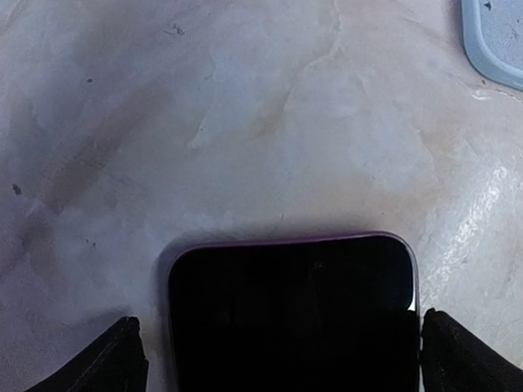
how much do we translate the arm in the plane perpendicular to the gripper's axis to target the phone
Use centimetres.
right 0.7 centimetres / up 0.7 centimetres
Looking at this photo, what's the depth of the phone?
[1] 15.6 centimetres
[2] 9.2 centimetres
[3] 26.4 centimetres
2
